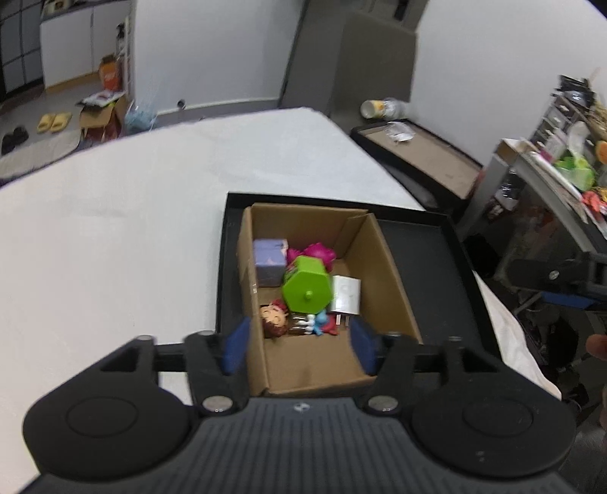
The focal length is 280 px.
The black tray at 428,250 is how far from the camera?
44.2 centimetres
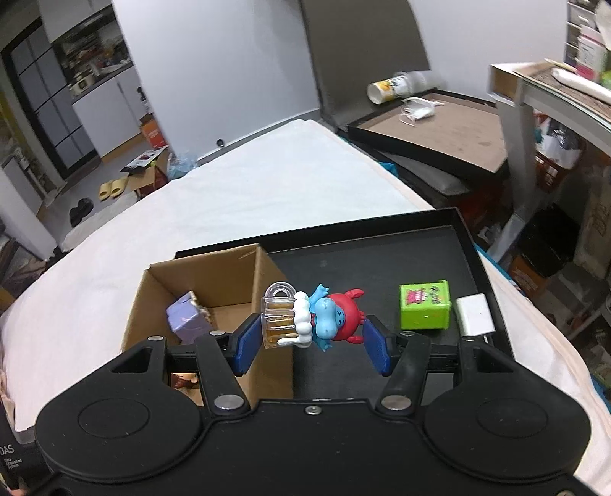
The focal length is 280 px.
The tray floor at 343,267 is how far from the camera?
33.5 centimetres
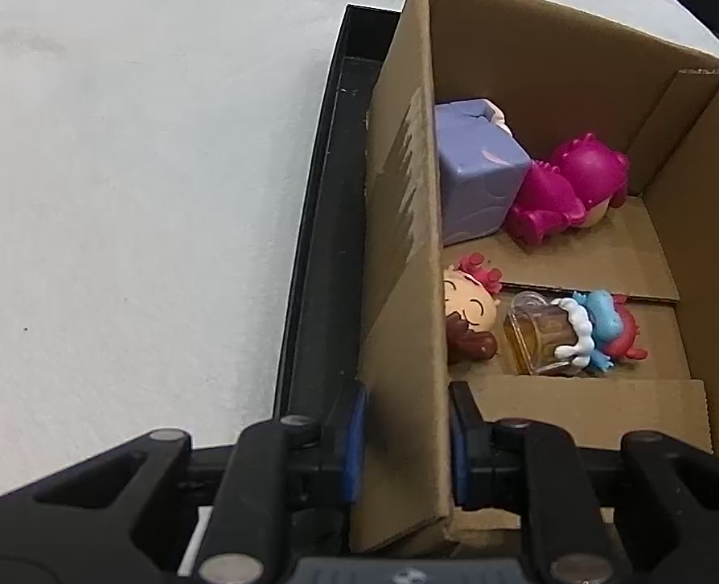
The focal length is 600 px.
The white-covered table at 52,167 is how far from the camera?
24.0 centimetres
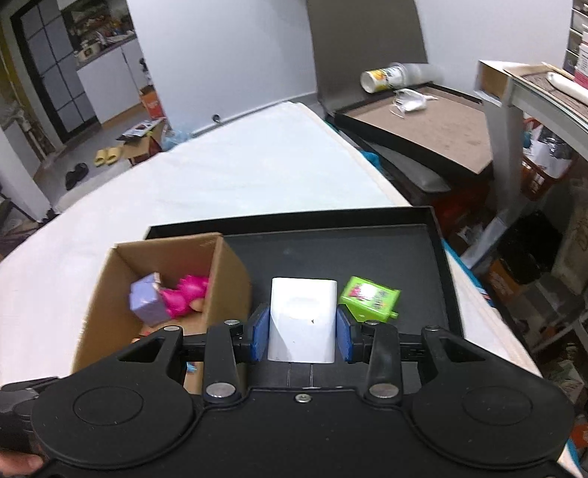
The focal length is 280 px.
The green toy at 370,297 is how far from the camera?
23.7 centimetres
